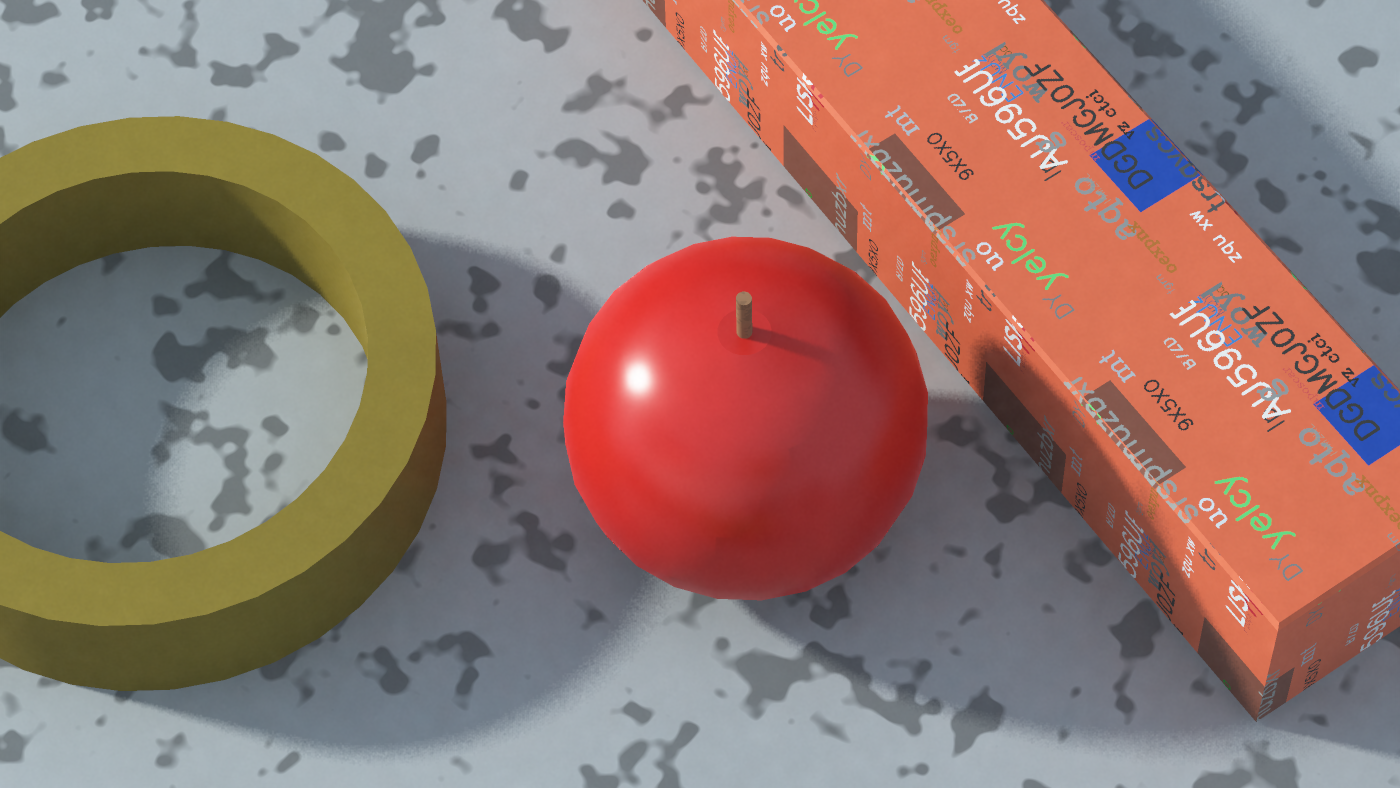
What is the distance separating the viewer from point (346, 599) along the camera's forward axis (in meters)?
0.662

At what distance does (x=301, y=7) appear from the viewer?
0.730m

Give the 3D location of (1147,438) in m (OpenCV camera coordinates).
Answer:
(0.072, 0.007, 0.641)

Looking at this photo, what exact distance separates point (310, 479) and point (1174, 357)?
0.149 m

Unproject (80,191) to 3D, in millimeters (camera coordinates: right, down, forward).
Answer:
(-107, -35, 684)

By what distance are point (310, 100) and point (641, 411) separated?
0.123m

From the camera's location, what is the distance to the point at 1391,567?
0.635 m

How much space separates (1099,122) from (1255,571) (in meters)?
0.088

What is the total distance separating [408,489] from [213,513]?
3.9 cm

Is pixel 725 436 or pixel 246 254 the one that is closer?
pixel 725 436

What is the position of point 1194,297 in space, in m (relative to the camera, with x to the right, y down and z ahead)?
(0.081, -0.016, 0.654)

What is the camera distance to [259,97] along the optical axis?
72.0 cm

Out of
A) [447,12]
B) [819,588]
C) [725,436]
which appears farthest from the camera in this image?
[447,12]

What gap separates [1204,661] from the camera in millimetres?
659

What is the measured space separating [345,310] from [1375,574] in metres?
0.184

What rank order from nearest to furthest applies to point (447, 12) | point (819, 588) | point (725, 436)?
point (725, 436) → point (819, 588) → point (447, 12)

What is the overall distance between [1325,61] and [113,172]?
0.218 metres

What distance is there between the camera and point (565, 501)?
67.7 centimetres

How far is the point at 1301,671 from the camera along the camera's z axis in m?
0.647

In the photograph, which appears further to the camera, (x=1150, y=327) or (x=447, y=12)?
(x=447, y=12)

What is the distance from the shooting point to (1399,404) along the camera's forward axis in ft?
2.110

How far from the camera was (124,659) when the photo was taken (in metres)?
0.650

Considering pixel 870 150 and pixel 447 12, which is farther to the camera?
pixel 447 12
